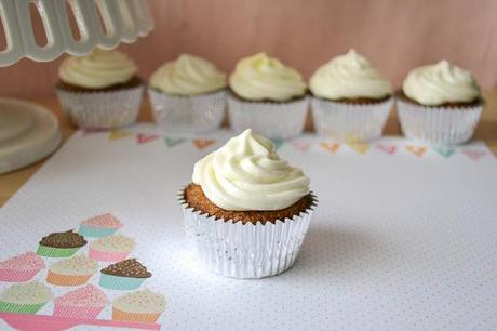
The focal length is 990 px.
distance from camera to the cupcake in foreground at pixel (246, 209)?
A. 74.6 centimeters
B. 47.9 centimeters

B

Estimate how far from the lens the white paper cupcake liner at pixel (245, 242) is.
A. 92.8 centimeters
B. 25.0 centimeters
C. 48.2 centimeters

C

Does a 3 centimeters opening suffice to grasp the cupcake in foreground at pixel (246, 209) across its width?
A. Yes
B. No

B

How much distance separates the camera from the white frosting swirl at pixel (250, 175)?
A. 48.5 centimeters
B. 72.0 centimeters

A

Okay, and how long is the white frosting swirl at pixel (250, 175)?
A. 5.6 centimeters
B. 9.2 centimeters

A

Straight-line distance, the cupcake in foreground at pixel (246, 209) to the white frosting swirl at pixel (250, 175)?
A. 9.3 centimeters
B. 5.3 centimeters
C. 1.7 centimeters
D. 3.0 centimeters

C

